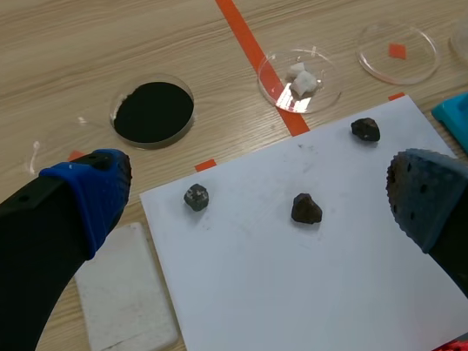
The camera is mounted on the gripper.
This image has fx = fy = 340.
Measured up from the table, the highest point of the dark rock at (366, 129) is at 0.9 inches.
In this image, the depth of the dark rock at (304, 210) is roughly 11.5 inches.
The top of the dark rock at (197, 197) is 1.0 inches above the table.
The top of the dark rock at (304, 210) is 0.8 inches above the table.
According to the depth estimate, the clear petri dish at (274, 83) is 14.9 inches from the camera.
